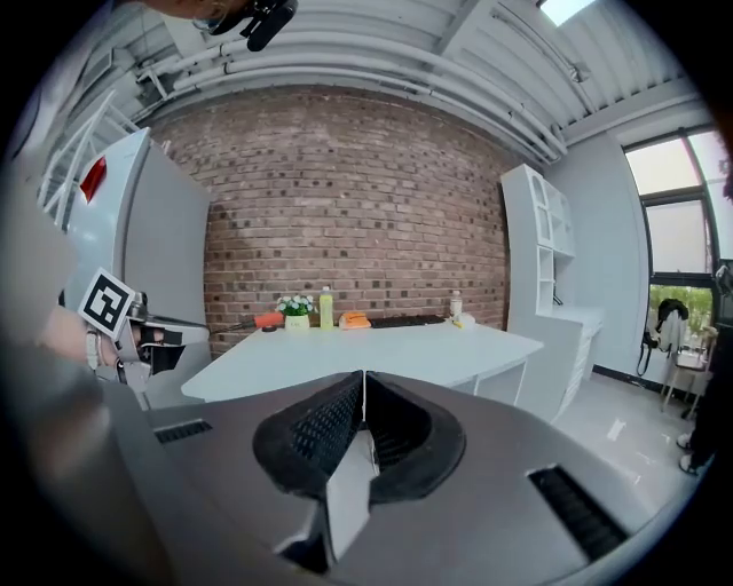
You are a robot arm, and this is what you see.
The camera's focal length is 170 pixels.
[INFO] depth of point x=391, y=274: 39.4 inches
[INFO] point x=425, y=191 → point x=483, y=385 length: 48.1 inches
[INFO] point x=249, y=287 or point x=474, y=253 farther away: point x=474, y=253
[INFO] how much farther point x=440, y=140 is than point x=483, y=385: 10.5 inches
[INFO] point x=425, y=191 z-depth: 40.2 inches
